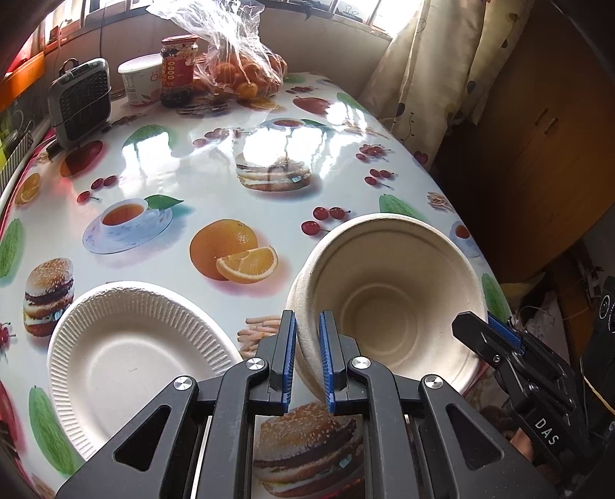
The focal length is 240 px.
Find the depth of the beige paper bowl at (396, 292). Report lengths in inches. Somewhere near 6.8 in.
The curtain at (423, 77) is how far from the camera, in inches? About 16.0 in.
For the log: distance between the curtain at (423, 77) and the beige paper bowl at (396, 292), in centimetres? About 57.7 cm.
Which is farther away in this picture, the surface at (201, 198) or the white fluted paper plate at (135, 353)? I'd go with the surface at (201, 198).
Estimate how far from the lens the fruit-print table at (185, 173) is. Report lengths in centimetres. Roughly 23.9 cm from the viewpoint.
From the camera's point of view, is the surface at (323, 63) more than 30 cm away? Yes
